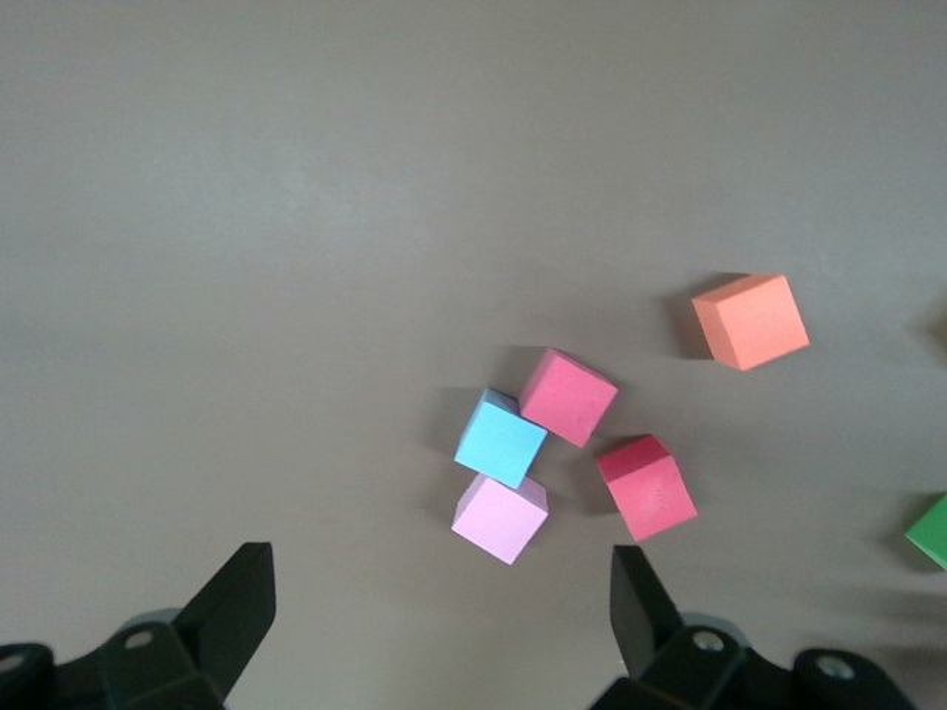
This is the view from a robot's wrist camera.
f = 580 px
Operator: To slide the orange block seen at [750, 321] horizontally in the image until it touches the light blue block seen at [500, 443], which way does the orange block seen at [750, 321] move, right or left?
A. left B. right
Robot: A.
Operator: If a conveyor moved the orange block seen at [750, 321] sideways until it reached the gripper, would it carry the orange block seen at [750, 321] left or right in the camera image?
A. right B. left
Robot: B.
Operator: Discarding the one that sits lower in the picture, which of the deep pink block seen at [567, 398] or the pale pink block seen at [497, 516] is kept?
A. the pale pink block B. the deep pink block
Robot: B.
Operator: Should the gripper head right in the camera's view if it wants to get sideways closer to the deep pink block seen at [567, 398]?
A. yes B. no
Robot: A.
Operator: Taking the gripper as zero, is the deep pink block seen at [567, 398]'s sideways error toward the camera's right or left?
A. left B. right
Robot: B.
